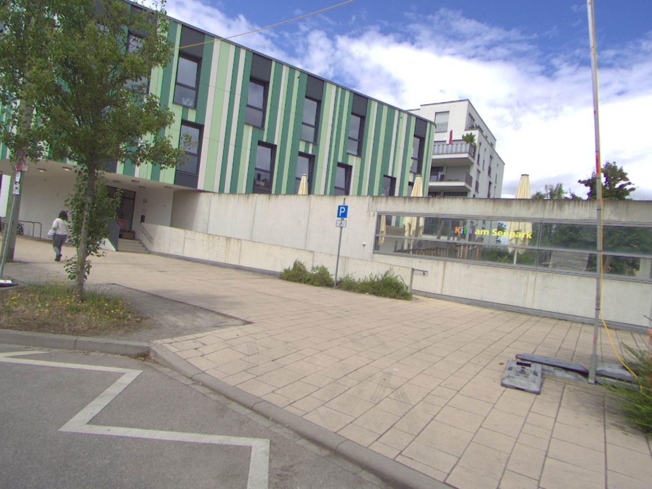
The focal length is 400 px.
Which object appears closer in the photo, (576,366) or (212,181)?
(576,366)

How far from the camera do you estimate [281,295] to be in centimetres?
1037

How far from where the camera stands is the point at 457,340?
23.0 ft

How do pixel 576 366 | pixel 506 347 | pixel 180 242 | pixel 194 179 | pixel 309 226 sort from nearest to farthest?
1. pixel 576 366
2. pixel 506 347
3. pixel 309 226
4. pixel 180 242
5. pixel 194 179

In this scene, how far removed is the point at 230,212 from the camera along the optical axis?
19714mm

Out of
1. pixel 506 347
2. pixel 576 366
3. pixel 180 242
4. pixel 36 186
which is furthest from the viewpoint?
pixel 36 186

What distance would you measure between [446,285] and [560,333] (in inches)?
186

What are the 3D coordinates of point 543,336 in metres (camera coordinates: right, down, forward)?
(4.49, 1.82, 8.31)

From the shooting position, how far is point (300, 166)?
25.4 meters

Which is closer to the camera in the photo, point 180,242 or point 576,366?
point 576,366

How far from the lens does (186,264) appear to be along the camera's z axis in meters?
16.1

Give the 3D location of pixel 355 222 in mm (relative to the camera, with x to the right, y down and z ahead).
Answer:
(1143, -828, 15702)

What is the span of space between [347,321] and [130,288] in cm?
513

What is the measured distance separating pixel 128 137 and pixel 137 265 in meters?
8.47

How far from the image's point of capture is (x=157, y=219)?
23.1 meters

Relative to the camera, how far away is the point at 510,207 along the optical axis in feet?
41.4

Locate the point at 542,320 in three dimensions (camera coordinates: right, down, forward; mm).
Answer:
(5742, 1950, 10673)

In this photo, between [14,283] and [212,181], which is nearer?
[14,283]

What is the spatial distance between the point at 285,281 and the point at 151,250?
33.2 feet

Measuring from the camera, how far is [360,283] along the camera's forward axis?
13.3m

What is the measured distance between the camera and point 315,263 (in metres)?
14.7

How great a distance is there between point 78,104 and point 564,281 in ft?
40.6

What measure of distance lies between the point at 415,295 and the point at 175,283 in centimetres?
771
